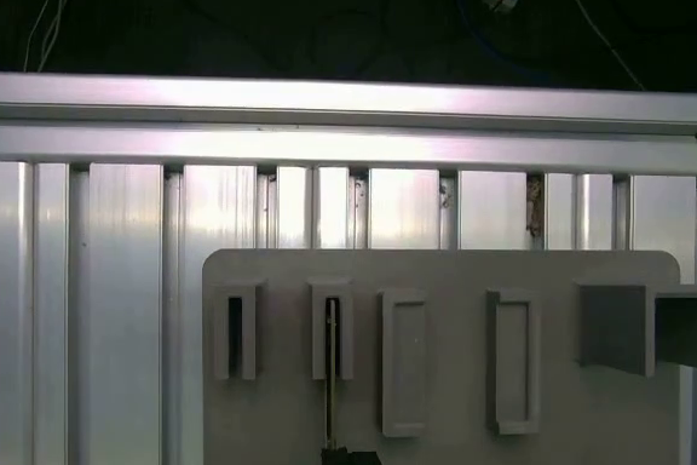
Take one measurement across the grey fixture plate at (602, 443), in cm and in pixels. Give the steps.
Real size ~ 20.6 cm
Edge pixels: (204, 392), (677, 394)
Size in pixels = sqrt((677 - 204)**2 + (394 - 392)**2) = 473 px
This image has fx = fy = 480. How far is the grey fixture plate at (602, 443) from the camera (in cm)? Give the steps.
Distance from the camera = focal length * real size / size in pixels = 480 * 20.6 / 473 = 20.9 cm
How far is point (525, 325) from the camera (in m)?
0.196
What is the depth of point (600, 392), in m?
0.207
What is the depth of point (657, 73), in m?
1.082
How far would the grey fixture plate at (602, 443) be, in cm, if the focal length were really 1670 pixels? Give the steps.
Distance from the camera = focal length * real size / size in pixels = 1670 * 20.6 / 473 = 72.7 cm
